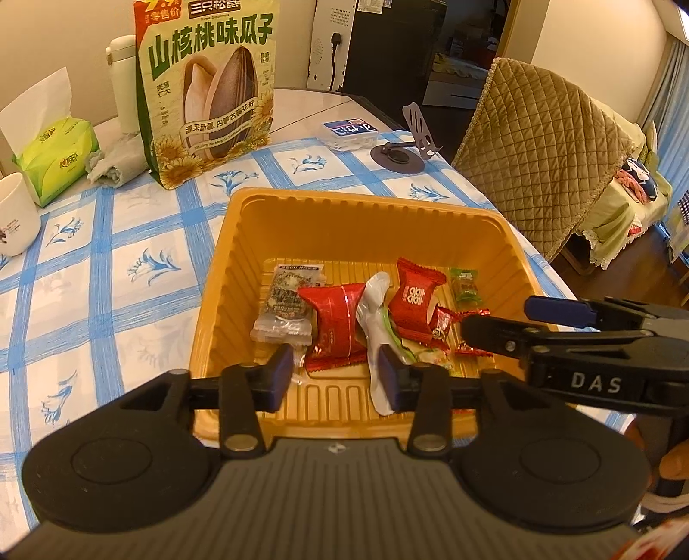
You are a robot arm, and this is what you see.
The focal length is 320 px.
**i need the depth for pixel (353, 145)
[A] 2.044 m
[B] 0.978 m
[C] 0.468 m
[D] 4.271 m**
[C]

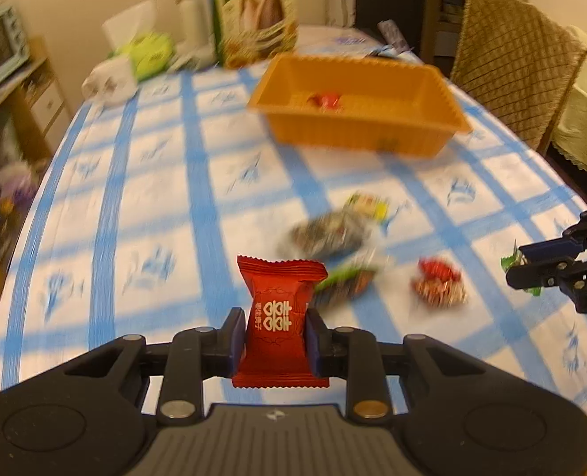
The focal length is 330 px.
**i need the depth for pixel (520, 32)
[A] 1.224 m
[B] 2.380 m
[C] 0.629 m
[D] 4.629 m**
[C]

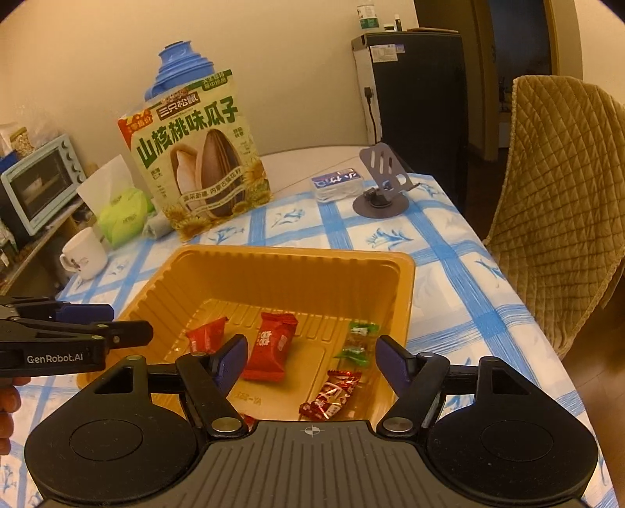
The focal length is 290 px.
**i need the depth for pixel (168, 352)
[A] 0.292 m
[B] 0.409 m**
[A]

